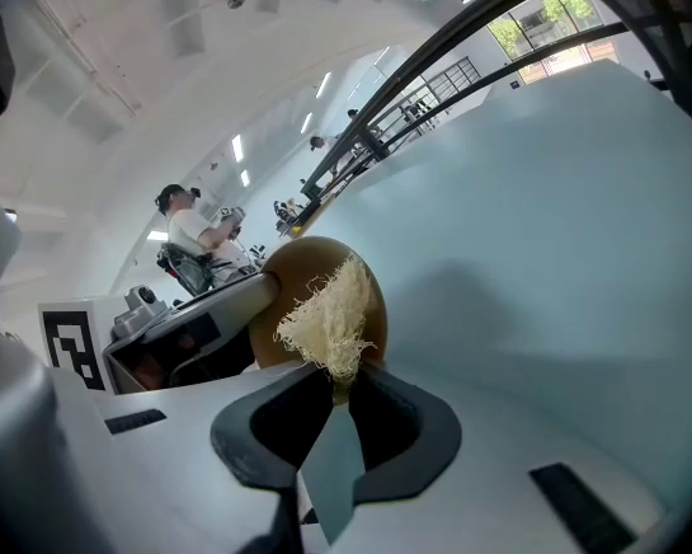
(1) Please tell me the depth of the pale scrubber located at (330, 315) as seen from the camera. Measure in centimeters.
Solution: Estimated at 9.7 cm.
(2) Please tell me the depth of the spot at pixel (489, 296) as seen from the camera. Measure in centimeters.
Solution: Estimated at 12.2 cm.
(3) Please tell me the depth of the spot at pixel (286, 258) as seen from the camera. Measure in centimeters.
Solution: Estimated at 16.2 cm.
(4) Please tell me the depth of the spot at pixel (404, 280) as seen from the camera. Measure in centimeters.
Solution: Estimated at 21.1 cm.
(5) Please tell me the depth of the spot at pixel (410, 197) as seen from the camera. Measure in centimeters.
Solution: Estimated at 33.6 cm.
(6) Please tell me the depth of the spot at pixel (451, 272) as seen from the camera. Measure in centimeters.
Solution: Estimated at 16.5 cm.
